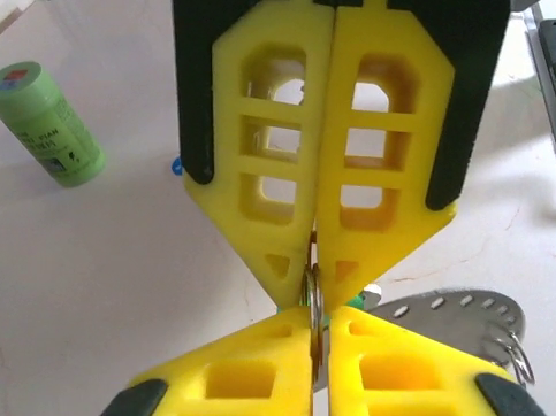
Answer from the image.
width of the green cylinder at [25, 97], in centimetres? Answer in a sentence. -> From the image, the width of the green cylinder at [25, 97] is estimated at 5 centimetres.
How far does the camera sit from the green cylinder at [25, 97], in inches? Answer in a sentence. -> The distance between the lens and the green cylinder at [25, 97] is 14 inches.
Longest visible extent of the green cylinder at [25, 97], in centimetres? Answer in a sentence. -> The estimate for the length of the green cylinder at [25, 97] is 11 centimetres.
